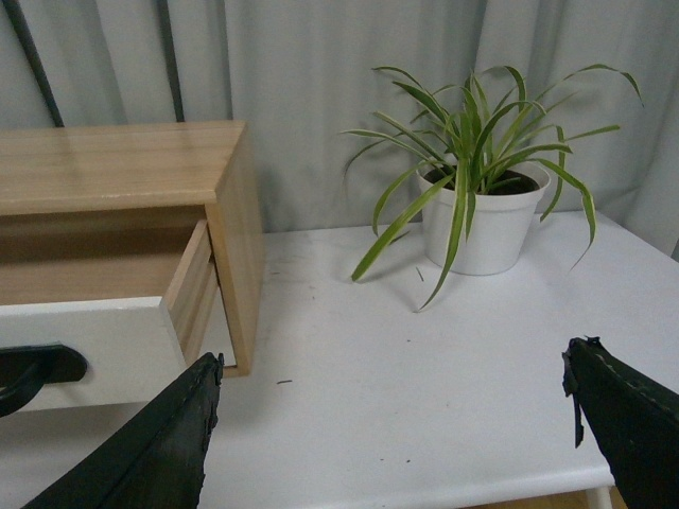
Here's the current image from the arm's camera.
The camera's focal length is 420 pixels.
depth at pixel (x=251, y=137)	62.2 cm.
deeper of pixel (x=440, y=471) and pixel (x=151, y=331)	Pixel (x=440, y=471).
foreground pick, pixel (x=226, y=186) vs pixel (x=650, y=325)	Pixel (x=226, y=186).
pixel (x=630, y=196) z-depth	71.4 cm.
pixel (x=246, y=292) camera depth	45.1 cm.
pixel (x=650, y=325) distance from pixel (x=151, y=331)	55.3 cm.
